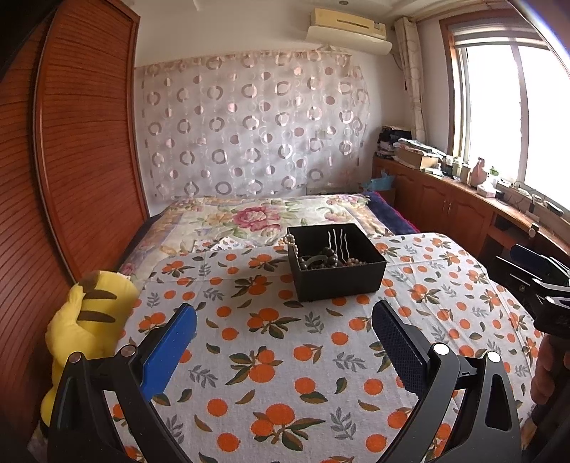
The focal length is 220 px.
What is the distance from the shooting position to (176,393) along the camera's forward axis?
0.17 metres

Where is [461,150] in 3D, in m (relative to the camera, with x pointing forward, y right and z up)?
(1.409, 1.642, 0.854)

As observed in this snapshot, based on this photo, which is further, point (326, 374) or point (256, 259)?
point (256, 259)

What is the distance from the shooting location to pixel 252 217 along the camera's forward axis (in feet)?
4.03

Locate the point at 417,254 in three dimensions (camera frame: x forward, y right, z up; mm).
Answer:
(398, 278, -24)

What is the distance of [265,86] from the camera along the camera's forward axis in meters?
1.66

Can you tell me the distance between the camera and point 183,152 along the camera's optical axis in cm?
184.4

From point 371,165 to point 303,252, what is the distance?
7.147 feet

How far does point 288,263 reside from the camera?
0.39 m

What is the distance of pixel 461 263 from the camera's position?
0.36 meters

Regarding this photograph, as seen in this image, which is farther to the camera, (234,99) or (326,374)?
(234,99)

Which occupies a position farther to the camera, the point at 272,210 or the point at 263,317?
the point at 272,210

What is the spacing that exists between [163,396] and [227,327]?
0.414 ft

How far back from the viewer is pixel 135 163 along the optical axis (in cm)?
99.8

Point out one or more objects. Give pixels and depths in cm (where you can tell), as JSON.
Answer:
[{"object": "floral bedspread", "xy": [257, 217], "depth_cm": 121.8}, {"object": "orange-print cloth", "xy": [271, 356], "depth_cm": 22.6}, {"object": "black open box", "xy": [338, 281], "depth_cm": 29.0}, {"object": "wooden wardrobe", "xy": [82, 142]}, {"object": "yellow striped plush toy", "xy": [86, 331]}, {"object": "pearl string", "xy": [290, 242]}]

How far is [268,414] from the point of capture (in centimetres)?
16.3

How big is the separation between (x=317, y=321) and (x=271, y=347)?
0.07 m

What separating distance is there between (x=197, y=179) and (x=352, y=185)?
1624 millimetres
